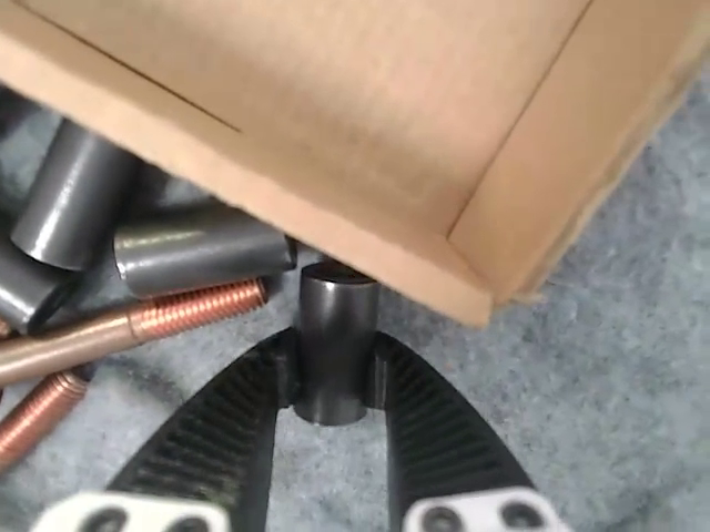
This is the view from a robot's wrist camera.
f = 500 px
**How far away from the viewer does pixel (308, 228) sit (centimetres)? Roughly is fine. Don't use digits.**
Seven centimetres.

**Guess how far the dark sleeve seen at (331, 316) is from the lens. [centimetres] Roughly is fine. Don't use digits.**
Eleven centimetres.

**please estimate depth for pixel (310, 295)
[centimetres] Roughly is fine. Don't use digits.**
Eleven centimetres.

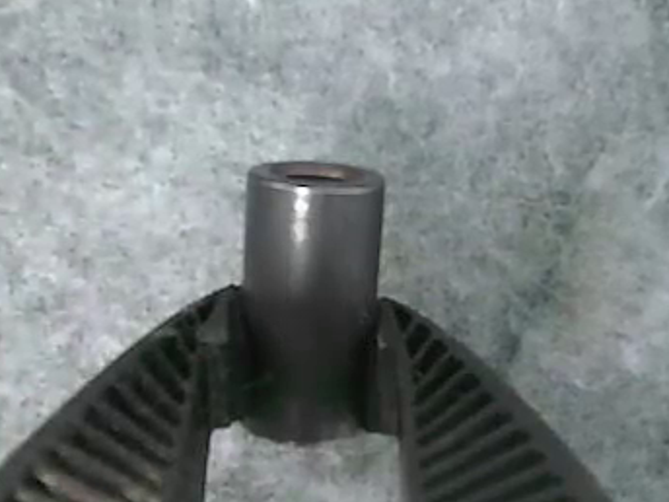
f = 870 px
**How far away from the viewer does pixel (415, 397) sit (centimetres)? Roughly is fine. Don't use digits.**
Ten centimetres.

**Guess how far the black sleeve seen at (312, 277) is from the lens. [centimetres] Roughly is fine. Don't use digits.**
Eleven centimetres.

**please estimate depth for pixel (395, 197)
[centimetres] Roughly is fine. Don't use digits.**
Fourteen centimetres.

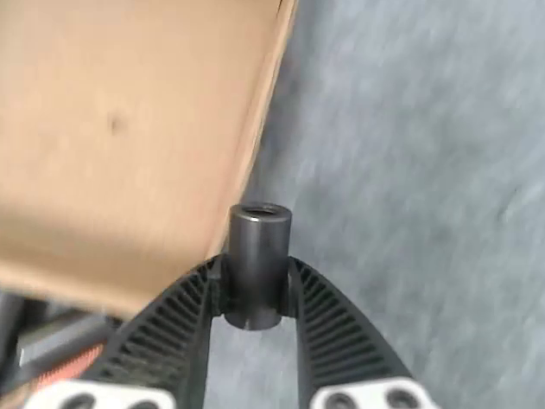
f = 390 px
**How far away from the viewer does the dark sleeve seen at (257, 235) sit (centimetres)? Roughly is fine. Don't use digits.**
Eleven centimetres.

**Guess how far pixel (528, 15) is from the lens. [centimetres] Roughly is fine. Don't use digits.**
Twenty-three centimetres.

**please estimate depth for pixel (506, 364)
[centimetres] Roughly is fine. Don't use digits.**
Nineteen centimetres.

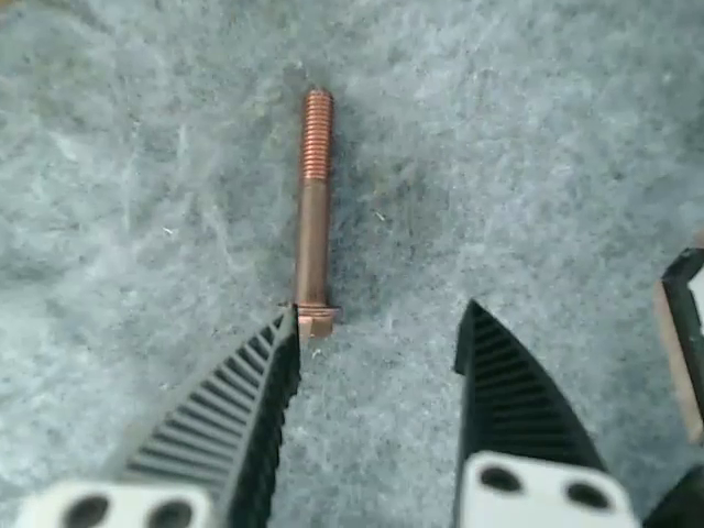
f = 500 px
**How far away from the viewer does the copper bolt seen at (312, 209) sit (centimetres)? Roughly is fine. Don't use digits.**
Fourteen centimetres.

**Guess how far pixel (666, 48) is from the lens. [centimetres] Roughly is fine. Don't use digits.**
Fourteen centimetres.

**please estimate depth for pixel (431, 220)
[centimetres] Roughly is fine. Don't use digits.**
Fifteen centimetres.

